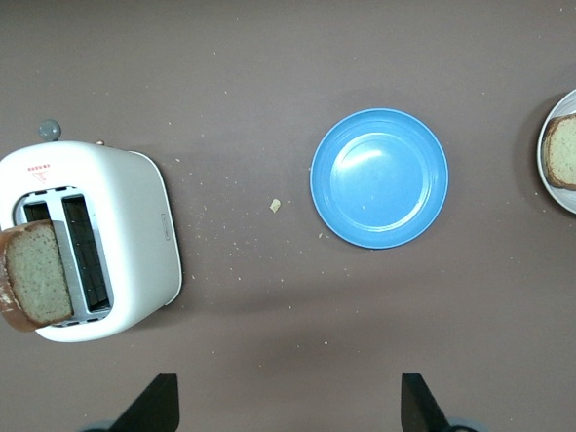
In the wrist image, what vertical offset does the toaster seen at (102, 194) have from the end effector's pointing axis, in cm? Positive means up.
8.8
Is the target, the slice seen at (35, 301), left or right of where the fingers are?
left
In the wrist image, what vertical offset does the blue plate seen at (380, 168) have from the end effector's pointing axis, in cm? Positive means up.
13.0
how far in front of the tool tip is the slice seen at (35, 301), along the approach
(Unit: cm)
19.9
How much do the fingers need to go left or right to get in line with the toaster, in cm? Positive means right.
-21.8
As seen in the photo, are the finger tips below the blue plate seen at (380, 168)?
yes
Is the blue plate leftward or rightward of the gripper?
right
